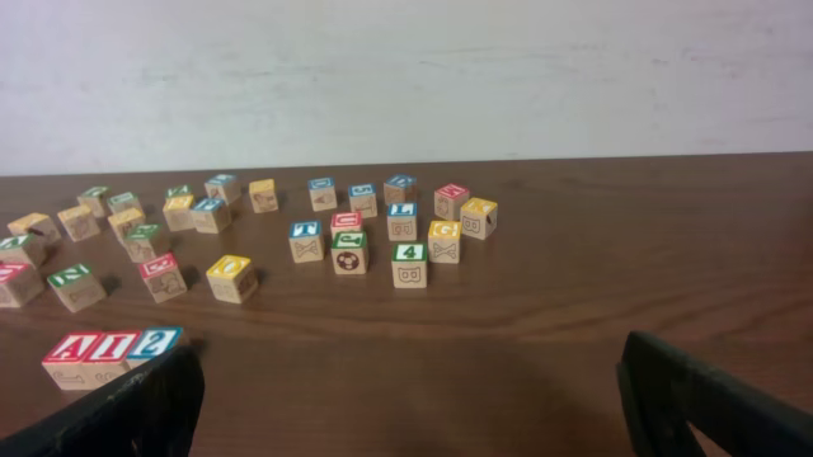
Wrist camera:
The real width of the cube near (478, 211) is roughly 3.9 centimeters.
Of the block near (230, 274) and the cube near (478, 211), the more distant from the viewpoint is the cube.
